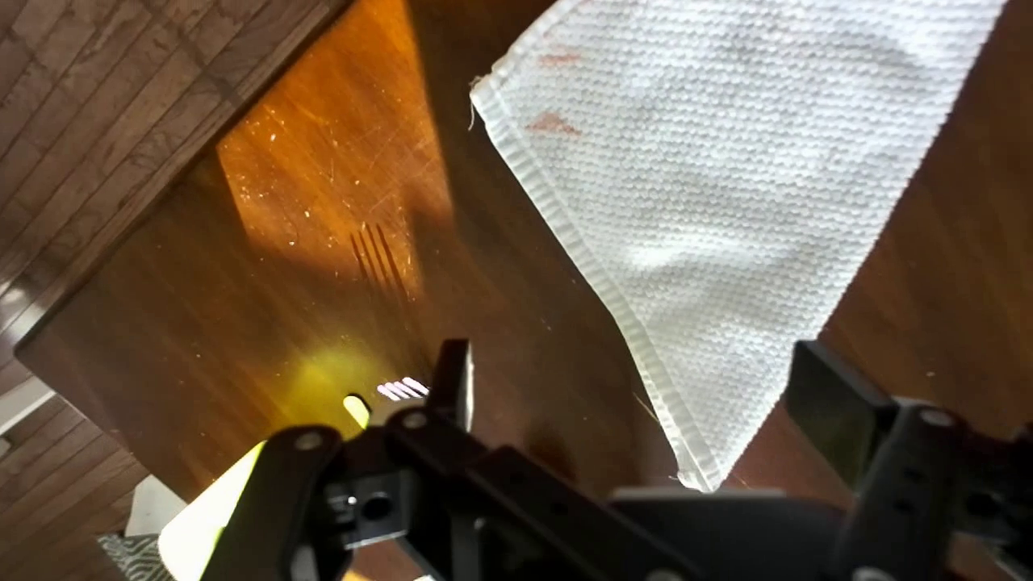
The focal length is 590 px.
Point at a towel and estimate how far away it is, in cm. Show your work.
Location: (726, 161)
Edge pixels: (518, 38), (867, 256)
Span in the image = sqrt((867 - 518)^2 + (256 - 38)^2) = 411 px
Real span ≈ 18.9 cm
Distance = focal length * real span / span in the image = 590 * 18.9 / 411 = 27.1 cm
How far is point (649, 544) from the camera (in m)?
0.075
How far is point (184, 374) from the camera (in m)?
0.400
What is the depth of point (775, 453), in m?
0.349
